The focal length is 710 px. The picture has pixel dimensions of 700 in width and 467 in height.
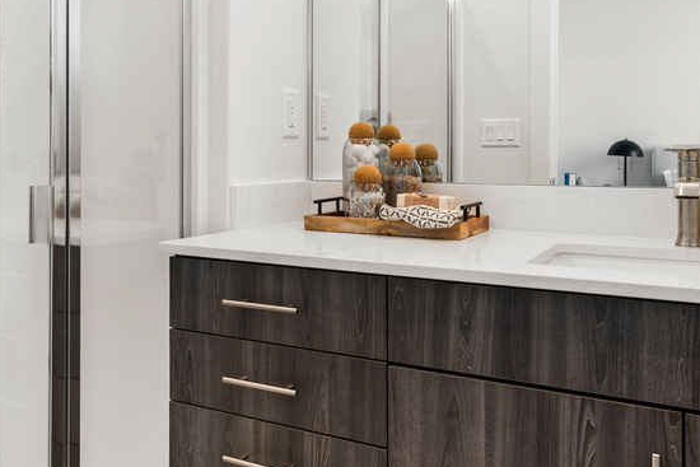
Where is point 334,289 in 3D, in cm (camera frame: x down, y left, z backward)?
(10, 3, -126)

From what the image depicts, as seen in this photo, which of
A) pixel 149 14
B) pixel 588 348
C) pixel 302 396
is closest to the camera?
pixel 588 348

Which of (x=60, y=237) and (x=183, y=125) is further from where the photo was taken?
(x=183, y=125)

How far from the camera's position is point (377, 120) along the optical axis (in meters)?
1.92

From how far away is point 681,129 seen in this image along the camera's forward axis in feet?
5.10

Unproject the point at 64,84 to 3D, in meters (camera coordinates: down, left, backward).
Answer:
(-0.29, 0.57, -1.34)

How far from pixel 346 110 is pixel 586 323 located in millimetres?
1047

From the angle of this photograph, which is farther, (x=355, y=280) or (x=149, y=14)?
(x=149, y=14)

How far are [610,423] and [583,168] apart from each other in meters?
0.73

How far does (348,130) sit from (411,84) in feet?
0.72

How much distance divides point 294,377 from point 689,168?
90cm

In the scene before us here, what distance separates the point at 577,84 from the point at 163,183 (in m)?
0.98

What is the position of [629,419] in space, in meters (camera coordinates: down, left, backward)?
(0.26, -0.39, -1.07)

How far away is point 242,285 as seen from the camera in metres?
1.35

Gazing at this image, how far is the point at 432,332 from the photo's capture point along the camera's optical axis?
1192 mm

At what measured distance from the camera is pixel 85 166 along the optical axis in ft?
4.62

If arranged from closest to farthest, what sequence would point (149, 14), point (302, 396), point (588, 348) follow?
point (588, 348)
point (302, 396)
point (149, 14)

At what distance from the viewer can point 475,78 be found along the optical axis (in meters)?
1.75

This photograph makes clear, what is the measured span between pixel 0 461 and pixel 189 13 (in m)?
1.06

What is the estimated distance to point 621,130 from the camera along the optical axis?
5.29ft

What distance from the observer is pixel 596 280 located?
1.07m

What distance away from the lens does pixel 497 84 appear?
1730mm

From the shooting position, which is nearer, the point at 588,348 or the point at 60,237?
the point at 588,348
